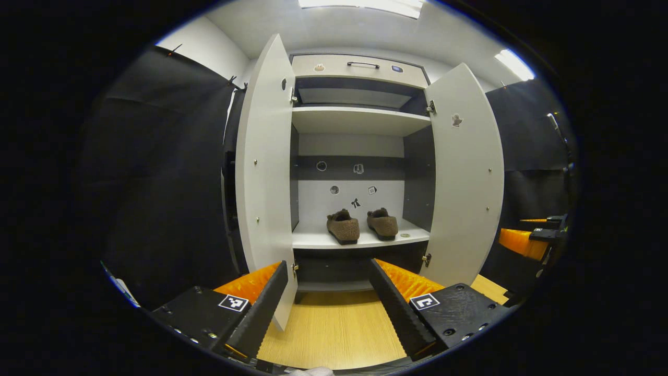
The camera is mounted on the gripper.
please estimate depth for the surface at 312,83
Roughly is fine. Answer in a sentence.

Seen from the camera, the surface at 312,83 lies at a depth of 19 inches.

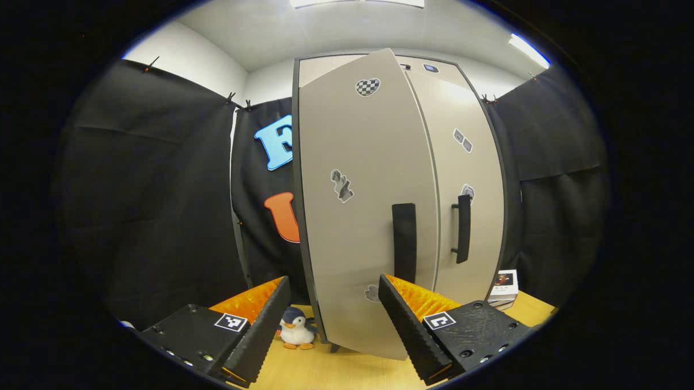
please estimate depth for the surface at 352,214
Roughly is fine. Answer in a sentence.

Seen from the camera, the surface at 352,214 lies at a depth of 12 inches.

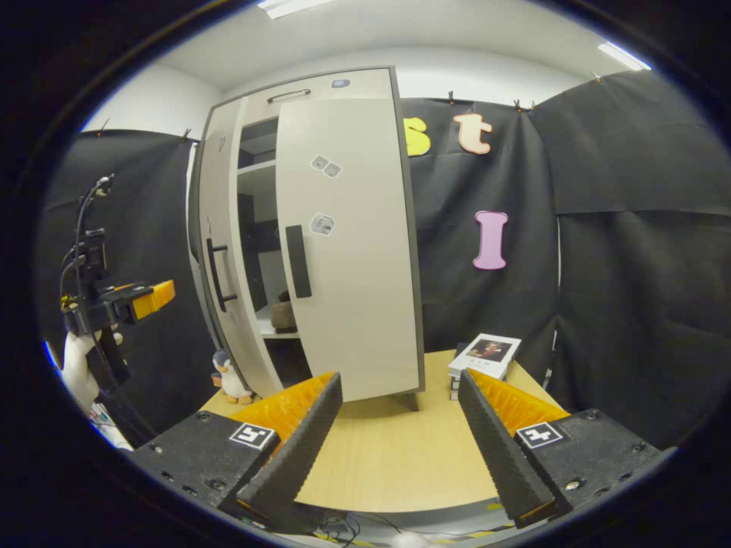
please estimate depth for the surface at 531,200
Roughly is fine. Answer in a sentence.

Seen from the camera, the surface at 531,200 lies at a depth of 36 inches.

